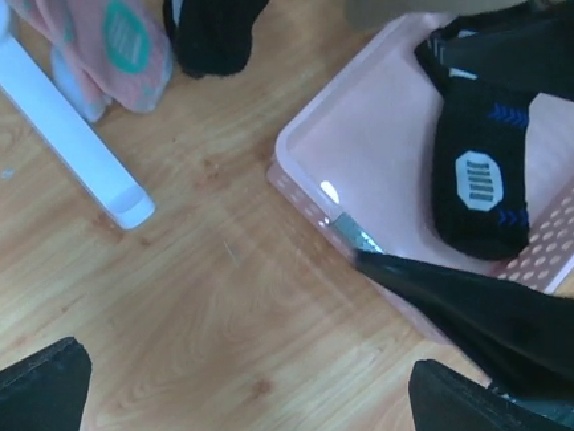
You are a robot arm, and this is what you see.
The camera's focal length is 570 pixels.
**Question:** Will a move to the left bring the gripper farther from the pink basket at (350, 166)? Yes or no?
**Answer:** yes

**Question:** To get the pink sock at (73, 1) over to the pink basket at (350, 166), would it have to go right or left in the image?
**Answer:** right

**Question:** Is the gripper's fingertip position short of the pink sock at (73, 1) after moving 6.6 in forward? Yes or no?
**Answer:** yes

**Question:** Regarding the picture, is the pink basket at (350, 166) down or up from the pink sock at (73, 1)?
**Answer:** down

